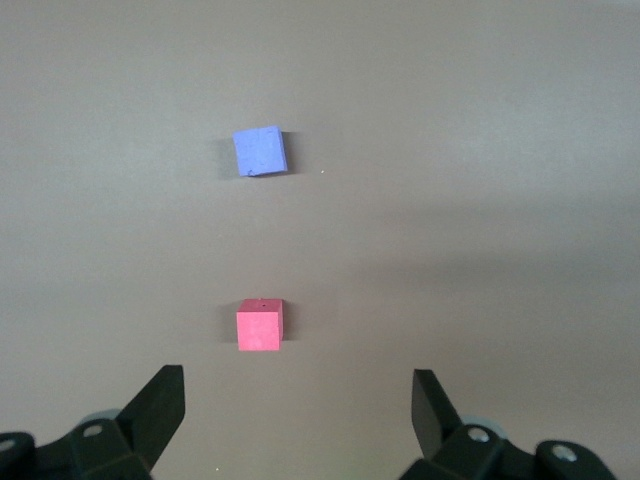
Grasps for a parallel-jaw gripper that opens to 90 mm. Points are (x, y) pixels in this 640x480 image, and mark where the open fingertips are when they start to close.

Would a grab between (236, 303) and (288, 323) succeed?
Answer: Yes

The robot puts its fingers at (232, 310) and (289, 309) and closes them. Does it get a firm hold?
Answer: Yes

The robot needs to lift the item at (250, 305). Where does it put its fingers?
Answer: [[234, 322], [288, 322]]

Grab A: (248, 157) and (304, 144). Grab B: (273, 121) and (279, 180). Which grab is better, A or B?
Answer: B

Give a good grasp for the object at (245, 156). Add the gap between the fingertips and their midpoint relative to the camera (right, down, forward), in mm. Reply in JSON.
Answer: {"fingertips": [[233, 157], [292, 148]], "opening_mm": 83, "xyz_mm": [-84, -128, 542]}

